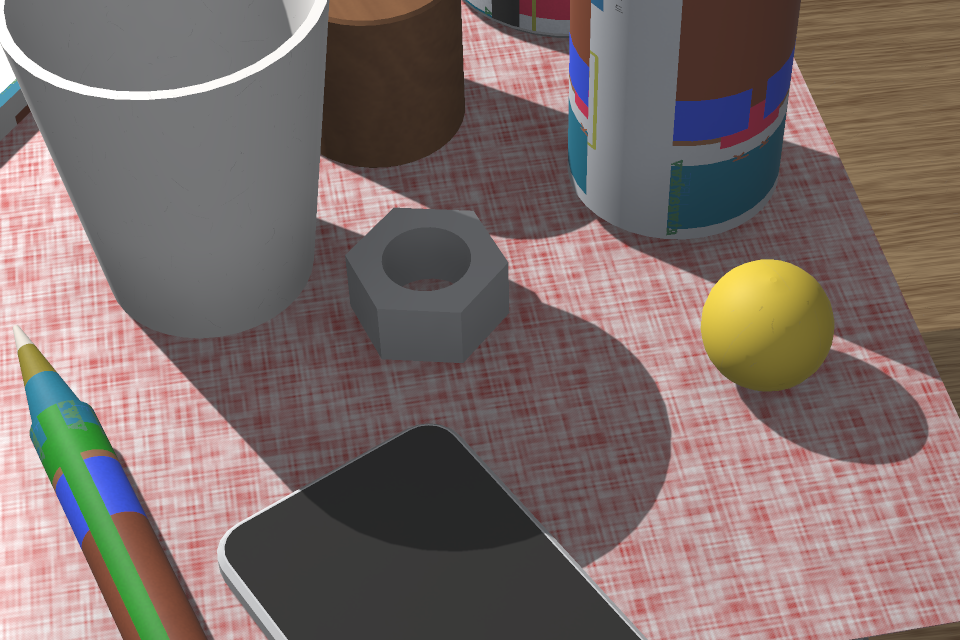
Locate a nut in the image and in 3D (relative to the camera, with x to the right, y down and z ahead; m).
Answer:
(421, 257), at (-0.016, -0.017, 0.526)

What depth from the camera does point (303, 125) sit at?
0.478 metres

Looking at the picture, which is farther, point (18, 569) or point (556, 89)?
point (556, 89)

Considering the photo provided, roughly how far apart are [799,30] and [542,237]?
4.098 ft

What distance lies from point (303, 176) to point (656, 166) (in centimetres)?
9.6

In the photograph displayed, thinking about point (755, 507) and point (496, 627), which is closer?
point (496, 627)

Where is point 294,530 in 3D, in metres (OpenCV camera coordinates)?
(-0.046, 0.052, 0.465)

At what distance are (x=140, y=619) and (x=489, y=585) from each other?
8.3 cm

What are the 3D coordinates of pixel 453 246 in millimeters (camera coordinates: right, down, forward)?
(-7, -20, 520)

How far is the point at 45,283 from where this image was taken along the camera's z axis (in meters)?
0.535

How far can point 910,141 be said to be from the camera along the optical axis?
5.353ft

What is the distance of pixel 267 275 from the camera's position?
1.666 ft

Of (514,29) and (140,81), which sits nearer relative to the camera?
(140,81)

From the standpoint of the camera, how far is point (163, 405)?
504mm

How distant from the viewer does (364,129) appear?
0.552 metres

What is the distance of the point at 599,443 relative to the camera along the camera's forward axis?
49.1cm

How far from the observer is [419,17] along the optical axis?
528 millimetres

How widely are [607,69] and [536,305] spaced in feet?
0.229
